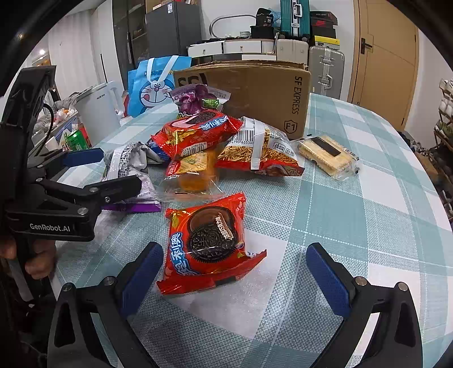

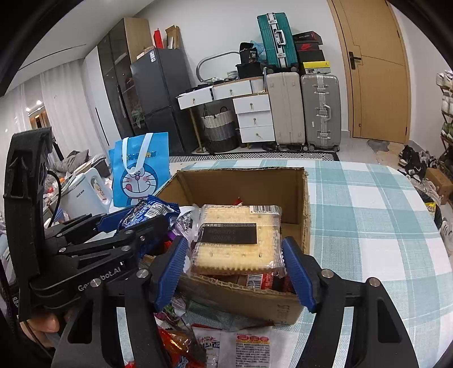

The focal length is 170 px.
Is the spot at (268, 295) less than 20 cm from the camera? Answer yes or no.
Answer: yes
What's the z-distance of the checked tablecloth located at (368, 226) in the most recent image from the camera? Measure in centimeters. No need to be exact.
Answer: 22 cm
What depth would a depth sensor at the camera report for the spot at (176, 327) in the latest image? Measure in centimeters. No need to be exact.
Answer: 15 cm
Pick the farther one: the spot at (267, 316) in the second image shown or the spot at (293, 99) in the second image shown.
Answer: the spot at (293, 99) in the second image shown
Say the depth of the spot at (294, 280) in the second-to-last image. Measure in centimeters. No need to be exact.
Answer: 10 cm
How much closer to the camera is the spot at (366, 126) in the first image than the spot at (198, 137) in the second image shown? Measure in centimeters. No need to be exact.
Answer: 194 cm
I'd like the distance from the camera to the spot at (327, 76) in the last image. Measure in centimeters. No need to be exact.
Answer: 124 cm
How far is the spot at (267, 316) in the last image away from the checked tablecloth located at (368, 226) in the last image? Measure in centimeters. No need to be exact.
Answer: 22 cm
